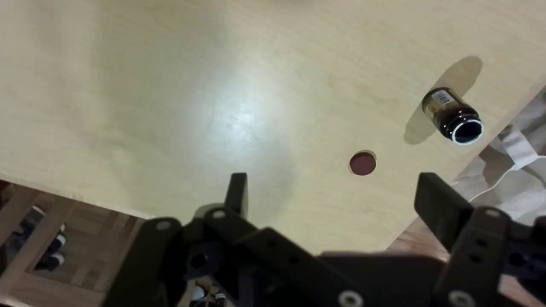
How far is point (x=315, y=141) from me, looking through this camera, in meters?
0.487 m
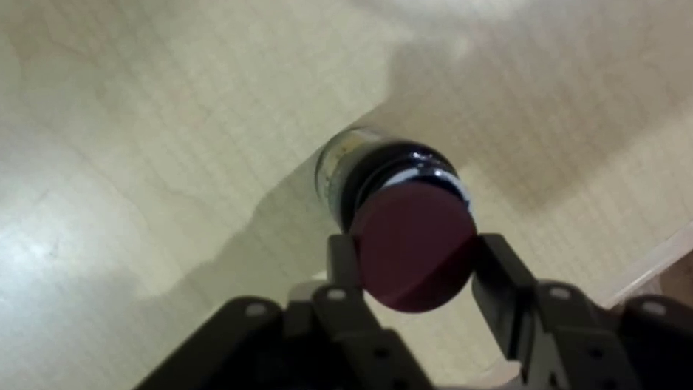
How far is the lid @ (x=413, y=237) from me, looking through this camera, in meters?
0.167 m
